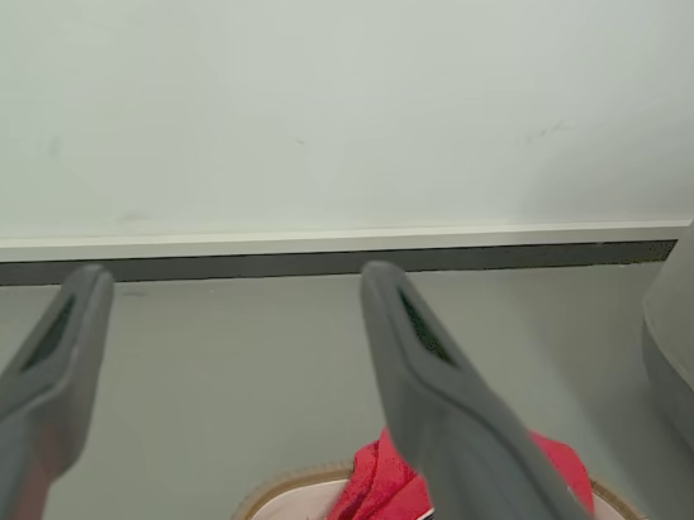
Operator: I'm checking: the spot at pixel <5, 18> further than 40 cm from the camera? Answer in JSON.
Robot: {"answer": true}
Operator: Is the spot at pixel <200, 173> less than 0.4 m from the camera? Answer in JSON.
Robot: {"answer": false}
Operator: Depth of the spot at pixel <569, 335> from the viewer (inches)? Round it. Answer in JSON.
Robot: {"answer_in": 33}
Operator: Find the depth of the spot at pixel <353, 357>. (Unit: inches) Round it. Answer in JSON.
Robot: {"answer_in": 29}
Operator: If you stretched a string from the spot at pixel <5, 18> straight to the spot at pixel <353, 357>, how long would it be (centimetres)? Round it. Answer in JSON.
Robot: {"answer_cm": 52}
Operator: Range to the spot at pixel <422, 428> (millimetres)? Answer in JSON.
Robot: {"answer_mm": 87}
